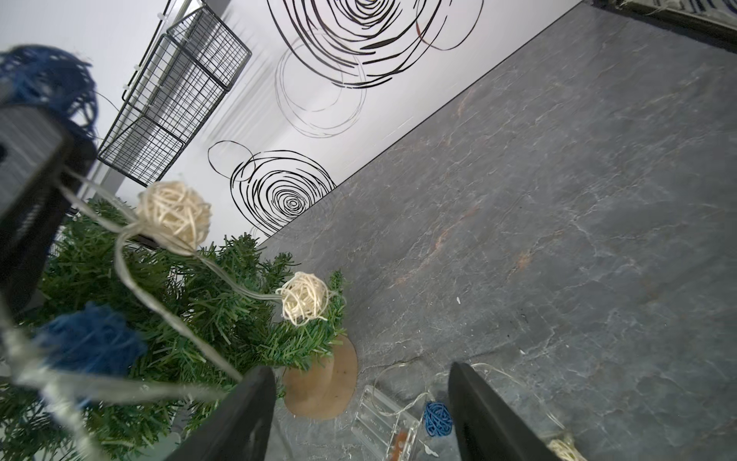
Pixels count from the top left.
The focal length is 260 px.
**What's the z-distance of pixel 600,194 from the camera? Reply in plain English.**
Maybe 27.4 cm.

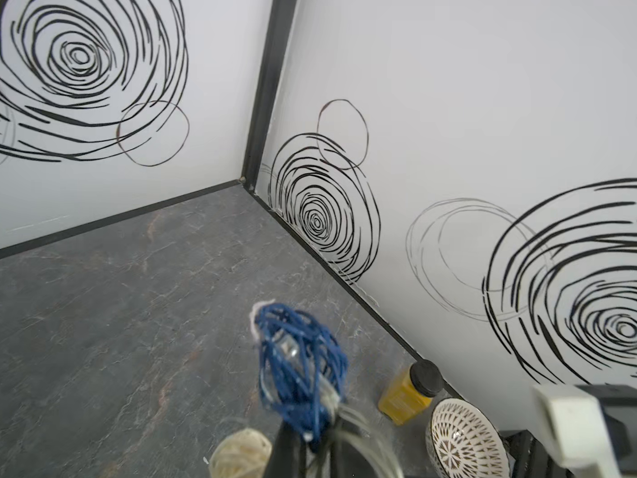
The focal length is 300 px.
**What's the z-distance of pixel 175,67 from the camera? Reply in plain English.**
Maybe 48.0 cm.

